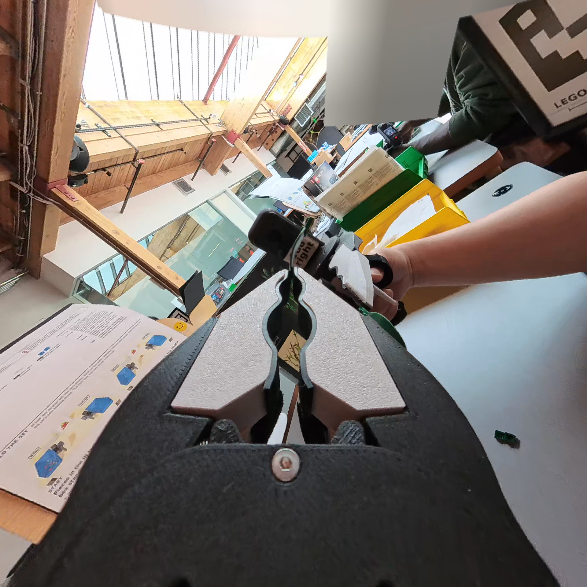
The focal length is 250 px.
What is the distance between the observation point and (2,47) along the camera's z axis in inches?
71.07

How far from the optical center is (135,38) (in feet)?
12.959

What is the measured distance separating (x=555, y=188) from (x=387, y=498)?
35.3 cm

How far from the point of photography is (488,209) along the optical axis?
1.667ft

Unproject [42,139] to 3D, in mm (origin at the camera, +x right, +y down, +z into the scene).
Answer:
(-2370, -1456, 2329)

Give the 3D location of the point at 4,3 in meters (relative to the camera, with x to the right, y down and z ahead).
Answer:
(-2.067, -2.074, 1.761)

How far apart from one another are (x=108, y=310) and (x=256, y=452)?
1.897 ft

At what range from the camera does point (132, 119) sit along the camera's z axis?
4115 millimetres

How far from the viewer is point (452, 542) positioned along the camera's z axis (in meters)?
0.041

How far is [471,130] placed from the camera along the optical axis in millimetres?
732

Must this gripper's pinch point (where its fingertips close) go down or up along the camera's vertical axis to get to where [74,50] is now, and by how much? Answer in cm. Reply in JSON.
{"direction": "up", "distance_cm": 187.1}

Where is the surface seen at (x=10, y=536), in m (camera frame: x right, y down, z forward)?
(-2.997, 2.573, 2.608)

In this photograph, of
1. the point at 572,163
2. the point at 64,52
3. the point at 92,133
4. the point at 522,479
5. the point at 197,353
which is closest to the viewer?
the point at 197,353

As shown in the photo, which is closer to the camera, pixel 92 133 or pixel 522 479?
pixel 522 479

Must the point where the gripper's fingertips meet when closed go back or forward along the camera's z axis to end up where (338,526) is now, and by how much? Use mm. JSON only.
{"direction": "back", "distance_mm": 110}

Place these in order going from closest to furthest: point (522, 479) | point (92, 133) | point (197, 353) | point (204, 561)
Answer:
point (204, 561) → point (197, 353) → point (522, 479) → point (92, 133)

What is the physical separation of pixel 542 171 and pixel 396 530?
67.3 cm

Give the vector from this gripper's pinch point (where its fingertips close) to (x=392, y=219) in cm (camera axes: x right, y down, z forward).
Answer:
(26.3, -18.4, 50.2)

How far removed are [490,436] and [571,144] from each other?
997 mm

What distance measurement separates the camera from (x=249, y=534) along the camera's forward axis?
1.64 inches

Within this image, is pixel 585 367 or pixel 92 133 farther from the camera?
pixel 92 133

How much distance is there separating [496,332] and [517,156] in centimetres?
85.4

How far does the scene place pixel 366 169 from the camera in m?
0.724

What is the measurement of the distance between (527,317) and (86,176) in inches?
203.94

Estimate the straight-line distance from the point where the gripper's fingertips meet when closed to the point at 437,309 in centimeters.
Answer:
37.4

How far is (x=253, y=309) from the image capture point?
10.0 cm

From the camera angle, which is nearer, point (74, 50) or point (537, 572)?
point (537, 572)
